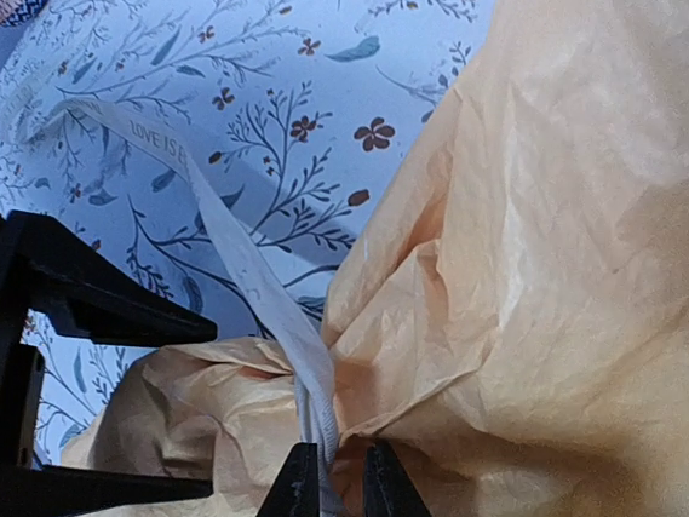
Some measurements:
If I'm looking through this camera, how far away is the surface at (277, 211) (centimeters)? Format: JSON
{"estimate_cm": 18.0}
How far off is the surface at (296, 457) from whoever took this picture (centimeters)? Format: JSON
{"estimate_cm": 8.3}
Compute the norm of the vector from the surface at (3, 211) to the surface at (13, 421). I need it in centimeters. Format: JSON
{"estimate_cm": 28.0}
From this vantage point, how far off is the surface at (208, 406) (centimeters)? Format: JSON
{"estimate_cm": 12.8}
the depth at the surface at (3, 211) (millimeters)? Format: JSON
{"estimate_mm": 286}
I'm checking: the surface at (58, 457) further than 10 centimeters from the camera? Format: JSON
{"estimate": true}
